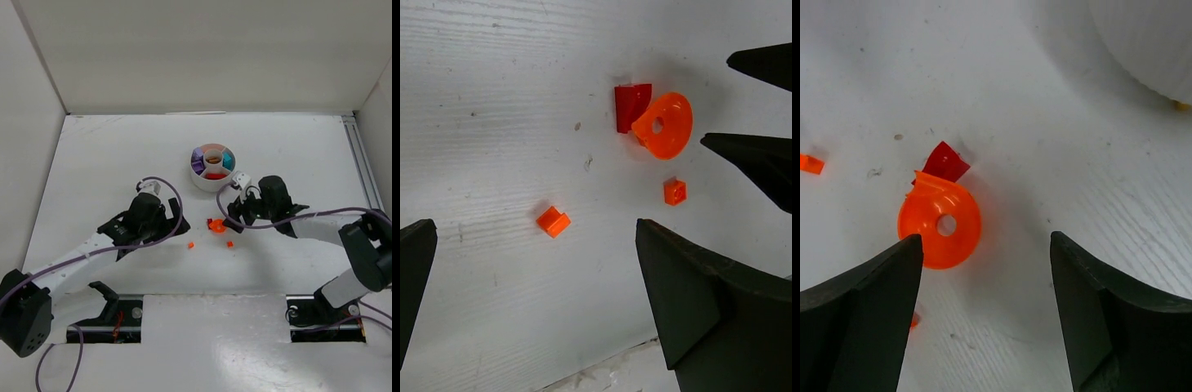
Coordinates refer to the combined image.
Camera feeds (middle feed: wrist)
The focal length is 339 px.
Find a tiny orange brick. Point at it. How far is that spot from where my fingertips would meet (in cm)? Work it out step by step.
Where the fingertips would meet: at (533, 226), depth ~ 14.9 cm
Tiny orange brick: at (553, 221), depth ~ 21.7 cm
Ahead = object depth - fingertip depth = 21.7 - 14.9 = 6.8 cm
Right of the fingertips ~ 1.0 cm
Down from the fingertips ~ 0.4 cm
Straight-line distance = sqrt(ahead**2 + right**2 + down**2) = sqrt(6.8**2 + 1.0**2 + 0.4**2) = 6.9 cm
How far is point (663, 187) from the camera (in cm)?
28.0
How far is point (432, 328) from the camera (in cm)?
20.7
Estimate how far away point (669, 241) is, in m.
0.112
